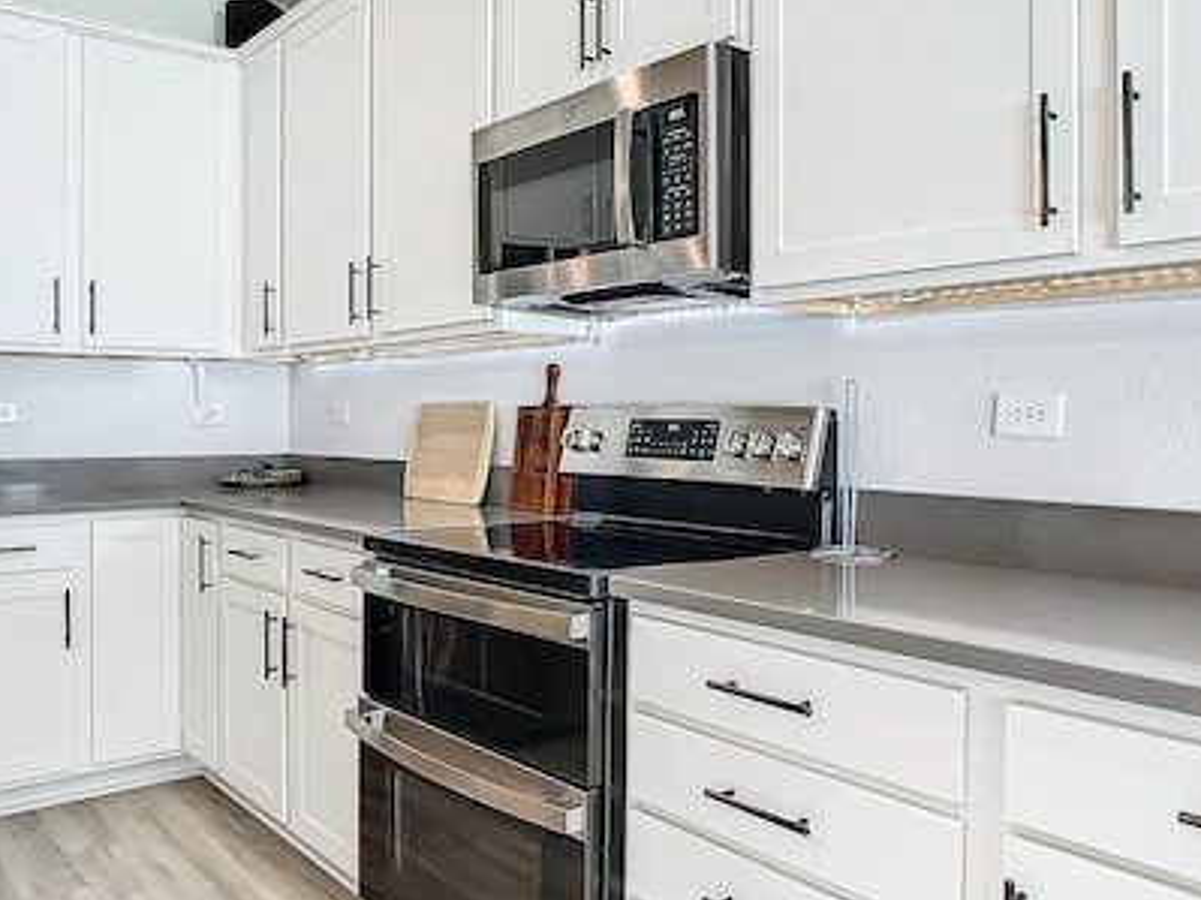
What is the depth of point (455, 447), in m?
3.116
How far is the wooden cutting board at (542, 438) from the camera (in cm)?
279.5
